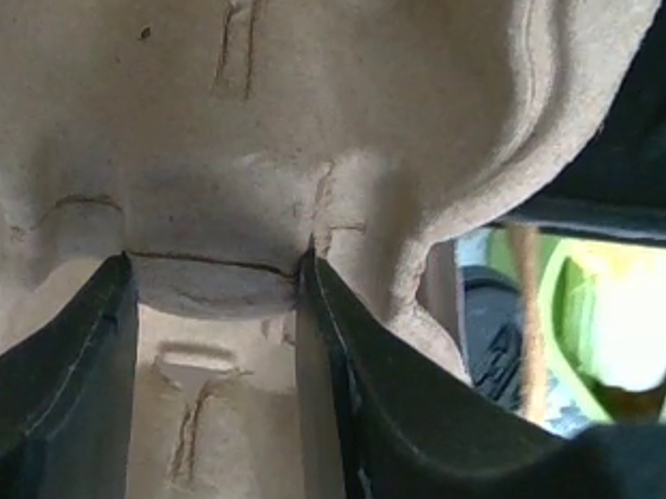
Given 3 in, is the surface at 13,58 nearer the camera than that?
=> No
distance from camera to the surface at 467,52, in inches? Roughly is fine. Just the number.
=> 5
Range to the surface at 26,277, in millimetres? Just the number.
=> 137
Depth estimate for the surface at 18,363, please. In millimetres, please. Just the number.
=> 92
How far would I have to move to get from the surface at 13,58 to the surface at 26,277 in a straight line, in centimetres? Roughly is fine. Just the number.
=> 4
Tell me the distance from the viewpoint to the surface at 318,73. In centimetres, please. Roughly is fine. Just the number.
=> 14
